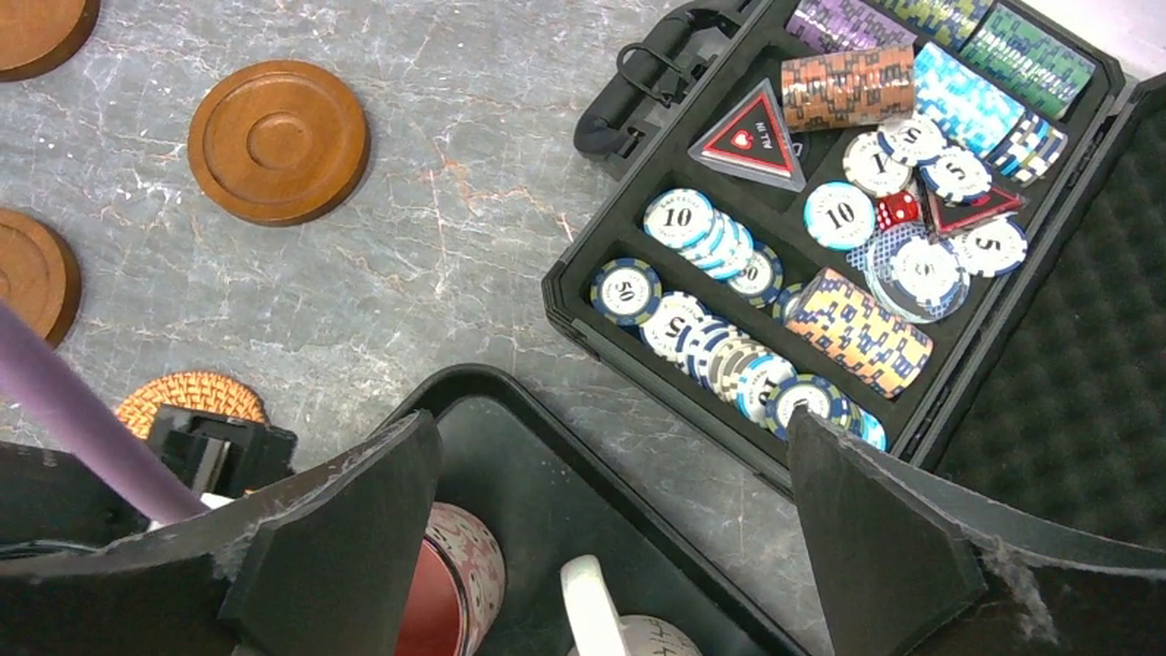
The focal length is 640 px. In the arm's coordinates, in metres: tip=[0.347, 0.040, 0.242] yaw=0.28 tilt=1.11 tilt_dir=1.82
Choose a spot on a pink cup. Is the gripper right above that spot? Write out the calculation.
Pink cup: pixel (455, 595)
Where the gripper would land: (595, 465)
Gap right in the image ≈ -0.056 m
Gap up in the image ≈ -0.054 m
Image right, in the arm's axes = (cos(yaw), sin(yaw)) = (cos(0.28), sin(0.28)) = (0.961, 0.276)
Image up, in the arm's axes = (-sin(yaw), cos(yaw)) = (-0.276, 0.961)
Move = gap right × image right + gap up × image up = -0.056 × (0.961, 0.276) + (-0.054) × (-0.276, 0.961) = (-0.039, -0.067) m
Target = tip + move = (0.347, 0.040) + (-0.039, -0.067) = (0.308, -0.027) m
Distance to move = √((-0.039)² + (-0.067)²) = 0.078 m
Lined up (within 0.02 m)? 0.078 ≥ 0.02, so no
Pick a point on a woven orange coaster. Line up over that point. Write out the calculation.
Woven orange coaster: pixel (209, 392)
Where the gripper would land: (595, 465)
Gap right in the image ≈ -0.227 m
Gap up in the image ≈ 0.042 m
Image right, in the arm's axes = (cos(yaw), sin(yaw)) = (cos(0.28), sin(0.28)) = (0.961, 0.276)
Image up, in the arm's axes = (-sin(yaw), cos(yaw)) = (-0.276, 0.961)
Move = gap right × image right + gap up × image up = -0.227 × (0.961, 0.276) + 0.042 × (-0.276, 0.961) = (-0.230, -0.022) m
Target = tip + move = (0.347, 0.040) + (-0.230, -0.022) = (0.117, 0.018) m
Distance to move = √((-0.230)² + (-0.022)²) = 0.231 m
Already lined up (within 0.02 m)? 0.231 ≥ 0.02, so no
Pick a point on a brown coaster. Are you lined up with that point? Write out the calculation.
Brown coaster: pixel (277, 128)
Where the gripper would land: (595, 465)
Gap right in the image ≈ -0.203 m
Gap up in the image ≈ 0.211 m
Image right, in the arm's axes = (cos(yaw), sin(yaw)) = (cos(0.28), sin(0.28)) = (0.961, 0.276)
Image up, in the arm's axes = (-sin(yaw), cos(yaw)) = (-0.276, 0.961)
Move = gap right × image right + gap up × image up = -0.203 × (0.961, 0.276) + 0.211 × (-0.276, 0.961) = (-0.253, 0.147) m
Target = tip + move = (0.347, 0.040) + (-0.253, 0.147) = (0.094, 0.187) m
Distance to move = √((-0.253)² + 0.147²) = 0.293 m
Lined up (within 0.02 m)? 0.293 ≥ 0.02, so no
